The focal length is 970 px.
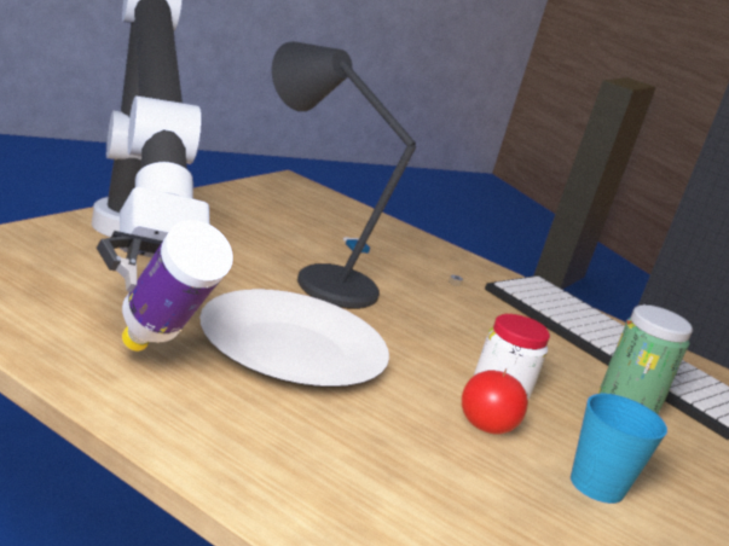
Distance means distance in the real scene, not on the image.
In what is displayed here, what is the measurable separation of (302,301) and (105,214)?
0.32 metres

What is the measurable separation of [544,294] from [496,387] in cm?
47.6

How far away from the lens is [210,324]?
1161 mm

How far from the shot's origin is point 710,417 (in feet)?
4.24

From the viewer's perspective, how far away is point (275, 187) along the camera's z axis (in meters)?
1.75

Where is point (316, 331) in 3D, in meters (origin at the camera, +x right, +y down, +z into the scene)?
(-0.063, 0.076, 1.250)

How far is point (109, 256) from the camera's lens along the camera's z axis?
0.96 metres

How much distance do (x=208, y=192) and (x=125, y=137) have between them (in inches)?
13.17

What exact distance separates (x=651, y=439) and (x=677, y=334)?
0.23 m

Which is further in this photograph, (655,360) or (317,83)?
(317,83)

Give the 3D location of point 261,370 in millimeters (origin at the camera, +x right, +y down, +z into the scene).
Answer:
(-116, 110, 1090)

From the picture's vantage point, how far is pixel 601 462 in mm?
1037

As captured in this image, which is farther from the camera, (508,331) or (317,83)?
(317,83)

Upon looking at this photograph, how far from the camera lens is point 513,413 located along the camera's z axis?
3.602 feet

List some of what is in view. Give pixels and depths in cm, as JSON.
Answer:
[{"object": "jar", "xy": [647, 356], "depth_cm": 121.4}, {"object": "bottle", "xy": [174, 283], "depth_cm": 90.7}, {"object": "plate", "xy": [294, 337], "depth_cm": 121.9}, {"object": "keyboard", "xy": [601, 342], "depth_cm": 142.4}]

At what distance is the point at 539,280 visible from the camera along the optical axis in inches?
62.87

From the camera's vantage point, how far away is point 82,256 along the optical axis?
1287 millimetres
